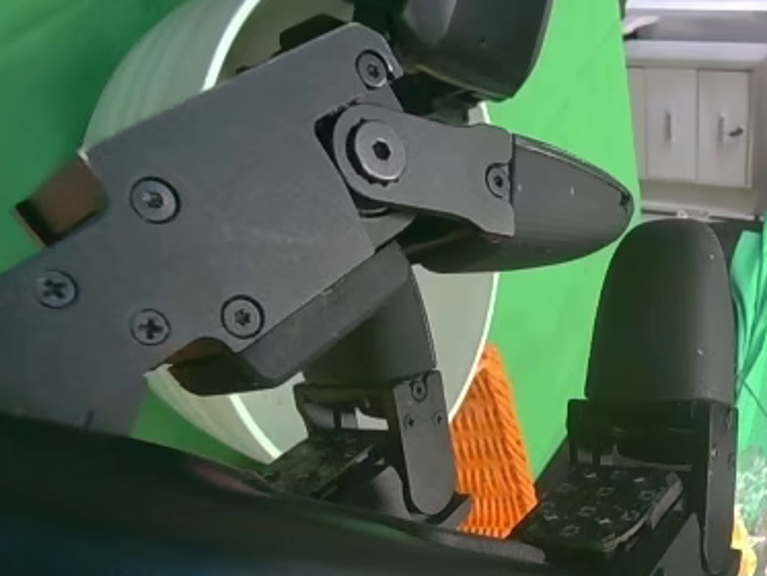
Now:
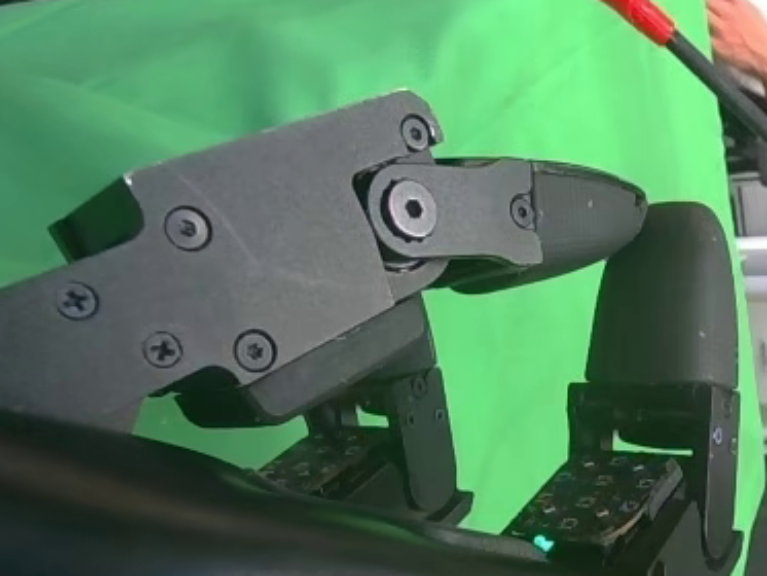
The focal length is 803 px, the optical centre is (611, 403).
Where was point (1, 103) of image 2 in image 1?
out of view
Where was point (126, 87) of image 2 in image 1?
out of view
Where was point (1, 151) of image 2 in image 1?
out of view
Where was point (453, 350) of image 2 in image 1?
hidden
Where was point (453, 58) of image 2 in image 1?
out of view
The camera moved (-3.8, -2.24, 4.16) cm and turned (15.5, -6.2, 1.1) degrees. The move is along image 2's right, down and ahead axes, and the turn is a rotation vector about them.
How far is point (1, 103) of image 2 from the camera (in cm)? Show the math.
In image 1: out of view, so can't triangulate
Depth ~ 19.8 cm
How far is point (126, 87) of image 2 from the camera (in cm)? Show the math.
In image 1: out of view, so can't triangulate
Depth ~ 22.8 cm
